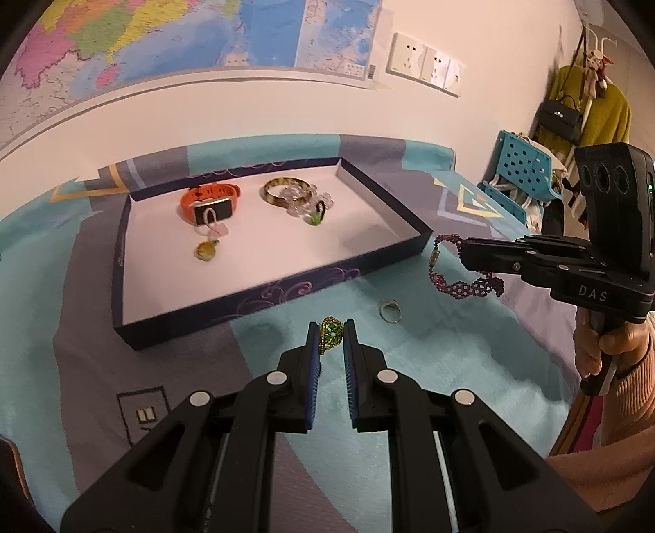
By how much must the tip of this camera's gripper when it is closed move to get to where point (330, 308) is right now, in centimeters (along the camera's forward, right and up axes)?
(6.9, 0.1, -0.1)

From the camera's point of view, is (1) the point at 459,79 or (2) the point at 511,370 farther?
(1) the point at 459,79

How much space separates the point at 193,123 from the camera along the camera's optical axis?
277mm

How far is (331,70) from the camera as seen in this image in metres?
0.319

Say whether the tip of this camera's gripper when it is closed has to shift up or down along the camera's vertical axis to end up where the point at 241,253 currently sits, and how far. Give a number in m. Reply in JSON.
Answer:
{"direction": "up", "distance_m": 0.045}

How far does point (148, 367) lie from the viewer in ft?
0.427

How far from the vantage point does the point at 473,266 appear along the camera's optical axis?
15.0 cm

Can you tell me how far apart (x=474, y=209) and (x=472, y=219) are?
0.041 m

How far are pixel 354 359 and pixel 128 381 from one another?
0.156 meters

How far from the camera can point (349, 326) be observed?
0.113 meters

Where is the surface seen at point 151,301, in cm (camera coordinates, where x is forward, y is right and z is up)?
(16.5, -14.4, -3.0)

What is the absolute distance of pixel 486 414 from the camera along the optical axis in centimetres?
5.5

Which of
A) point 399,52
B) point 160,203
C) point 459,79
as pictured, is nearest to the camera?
point 160,203

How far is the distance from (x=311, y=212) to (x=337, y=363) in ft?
0.523

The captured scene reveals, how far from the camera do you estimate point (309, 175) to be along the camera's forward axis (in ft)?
1.111

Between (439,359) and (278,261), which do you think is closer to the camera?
(439,359)

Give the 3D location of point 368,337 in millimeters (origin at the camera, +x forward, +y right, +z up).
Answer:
(186, 30, -56)

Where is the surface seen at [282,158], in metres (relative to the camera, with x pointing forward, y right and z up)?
(0.369, -0.074, 0.166)

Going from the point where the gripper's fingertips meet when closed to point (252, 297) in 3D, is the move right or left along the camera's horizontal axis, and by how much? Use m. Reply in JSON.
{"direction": "left", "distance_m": 0.053}

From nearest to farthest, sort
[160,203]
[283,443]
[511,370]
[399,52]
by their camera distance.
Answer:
[283,443], [511,370], [160,203], [399,52]

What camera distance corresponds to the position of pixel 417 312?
21.0cm

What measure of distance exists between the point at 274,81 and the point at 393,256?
0.303 meters

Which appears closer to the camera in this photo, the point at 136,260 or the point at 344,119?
the point at 136,260

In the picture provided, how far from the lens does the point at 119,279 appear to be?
0.146 m

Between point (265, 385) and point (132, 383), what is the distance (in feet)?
0.419

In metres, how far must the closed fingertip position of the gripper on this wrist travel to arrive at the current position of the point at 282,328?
0.061

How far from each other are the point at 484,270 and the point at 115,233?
352 mm
